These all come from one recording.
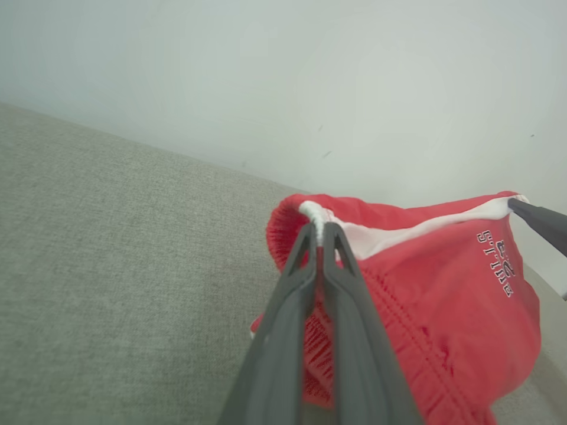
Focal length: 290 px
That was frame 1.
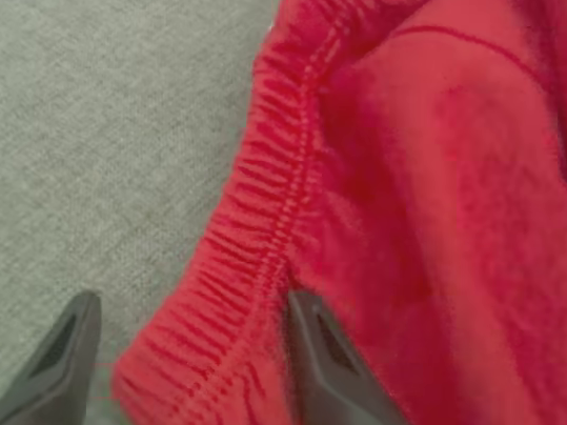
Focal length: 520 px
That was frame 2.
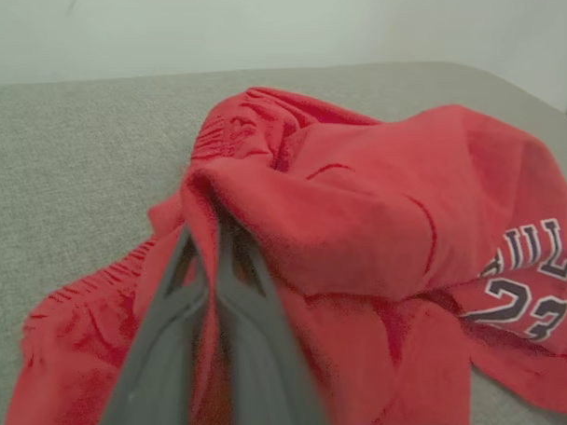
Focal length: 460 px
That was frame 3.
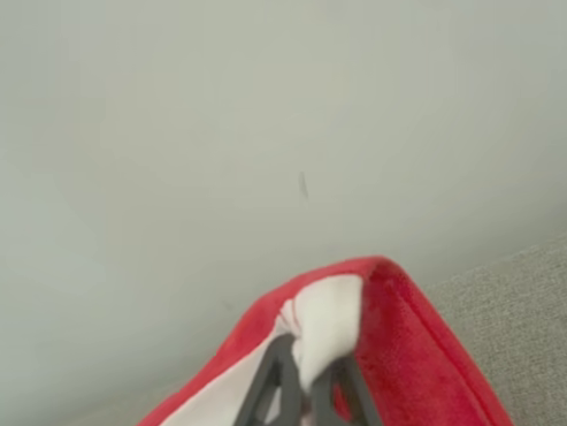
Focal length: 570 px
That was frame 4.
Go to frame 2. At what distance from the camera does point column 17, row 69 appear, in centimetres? 14.8
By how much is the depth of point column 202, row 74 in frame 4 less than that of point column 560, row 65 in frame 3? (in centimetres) 65.2
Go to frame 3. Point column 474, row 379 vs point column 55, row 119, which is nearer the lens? point column 474, row 379
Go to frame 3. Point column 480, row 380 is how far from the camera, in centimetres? 20.1
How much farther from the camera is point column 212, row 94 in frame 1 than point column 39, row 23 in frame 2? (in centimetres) 22.7
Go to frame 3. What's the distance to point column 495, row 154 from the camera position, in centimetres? 19.5
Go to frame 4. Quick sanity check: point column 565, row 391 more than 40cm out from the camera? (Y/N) N
